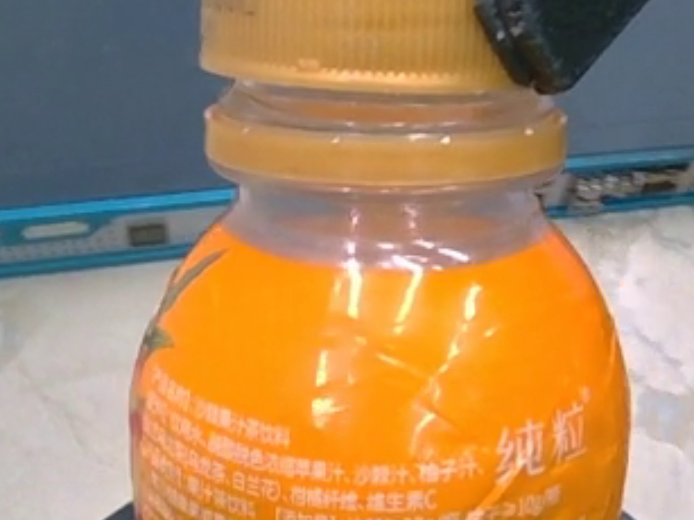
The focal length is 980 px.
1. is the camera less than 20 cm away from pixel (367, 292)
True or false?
true
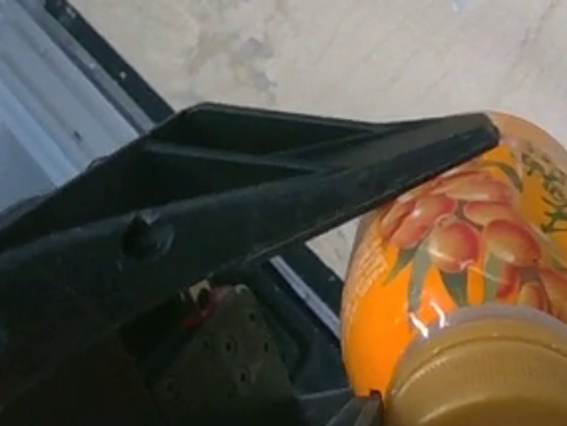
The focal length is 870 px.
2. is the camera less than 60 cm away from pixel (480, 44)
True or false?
true
